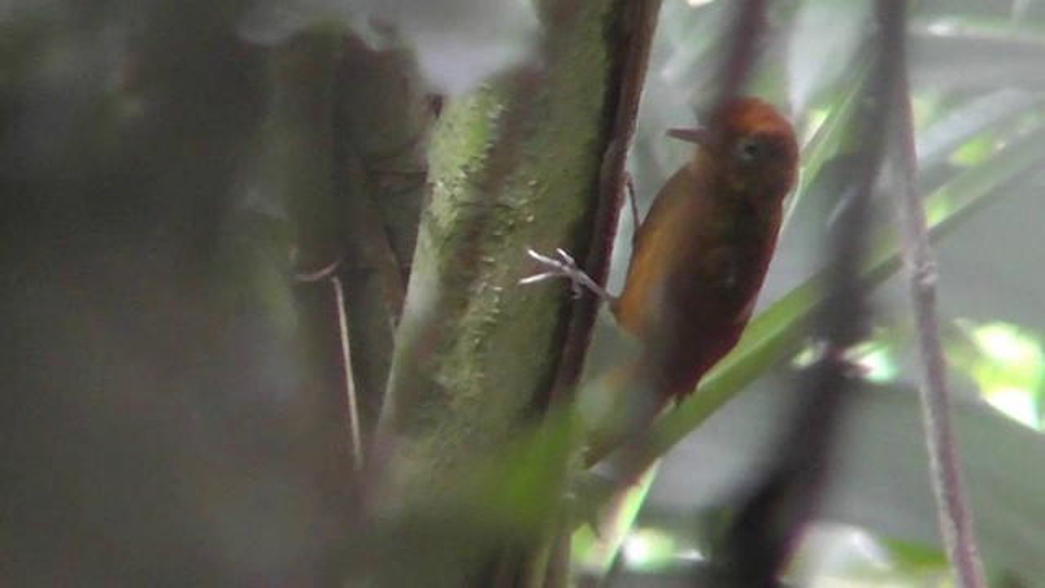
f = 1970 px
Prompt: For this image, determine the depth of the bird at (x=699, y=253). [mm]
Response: roughly 622 millimetres

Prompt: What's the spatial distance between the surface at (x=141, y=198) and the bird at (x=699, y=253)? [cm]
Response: roughly 34.5 centimetres

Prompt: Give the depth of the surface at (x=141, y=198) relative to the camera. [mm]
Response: roughly 297 millimetres

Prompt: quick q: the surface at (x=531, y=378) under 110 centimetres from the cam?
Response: yes

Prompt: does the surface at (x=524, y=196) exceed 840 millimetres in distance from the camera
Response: no

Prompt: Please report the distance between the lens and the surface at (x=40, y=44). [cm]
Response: roughly 29.1 centimetres

